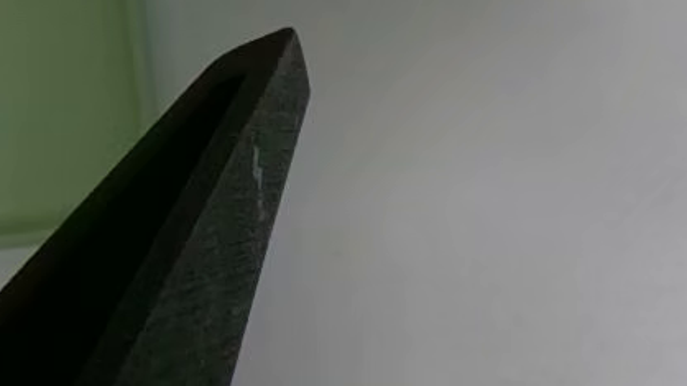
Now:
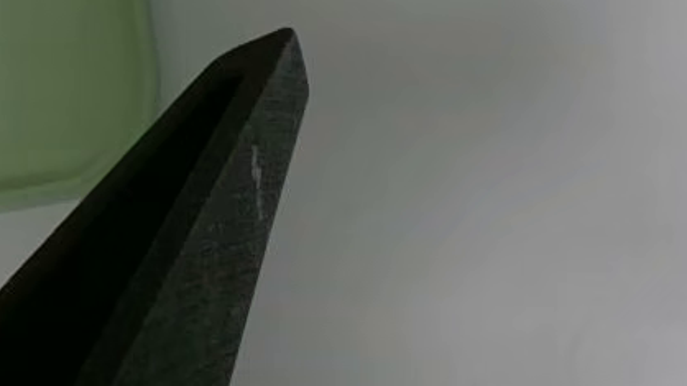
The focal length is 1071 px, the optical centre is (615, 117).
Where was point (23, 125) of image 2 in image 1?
[19, 165]
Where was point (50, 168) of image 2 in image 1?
[45, 208]
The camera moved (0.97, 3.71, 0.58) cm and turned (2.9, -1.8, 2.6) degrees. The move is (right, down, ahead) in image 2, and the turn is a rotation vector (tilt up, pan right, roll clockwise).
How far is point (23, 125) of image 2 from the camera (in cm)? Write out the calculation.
Same point in image 1: (19, 165)
Lens distortion: small
Without the rotation = (19, 165) rotated by (-2.9, 1.8, -2.6) degrees = (64, 244)
Disparity in y = 244 − 125 = 119 px
Pixels from centre = 244 − 117 = 127 px
Depth = (focal length × move down − pixels from centre × move ahead) ÷ disparity = (1071 × 3.71 − 127 × 0.58) ÷ 119 = (3973.41 − 73.66) ÷ 119 = 3899.75 ÷ 119 = 32.8 cm
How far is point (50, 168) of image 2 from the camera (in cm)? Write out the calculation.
Same point in image 1: (45, 208)
Lens distortion: small
Without the rotation = (45, 208) rotated by (-2.9, 1.8, -2.6) degrees = (90, 286)
Disparity in y = 286 − 168 = 118 px
Pixels from centre = 286 − 117 = 169 px
Depth = (focal length × move down − pixels from centre × move ahead) ÷ disparity = (1071 × 3.71 − 169 × 0.58) ÷ 118 = (3973.41 − 98.02) ÷ 118 = 3875.39 ÷ 118 = 32.8 cm
